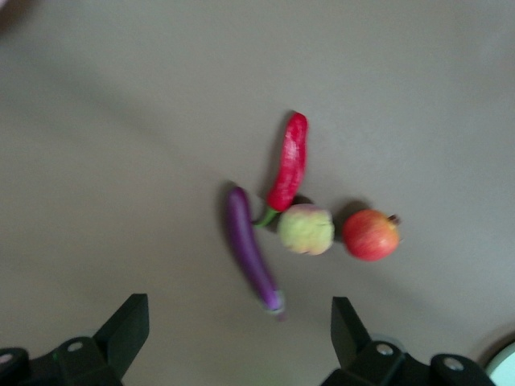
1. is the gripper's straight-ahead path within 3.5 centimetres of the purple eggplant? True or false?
True.
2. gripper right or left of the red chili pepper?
Left.
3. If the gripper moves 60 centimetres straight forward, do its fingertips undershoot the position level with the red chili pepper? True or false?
False.
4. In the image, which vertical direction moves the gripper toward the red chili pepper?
Up.
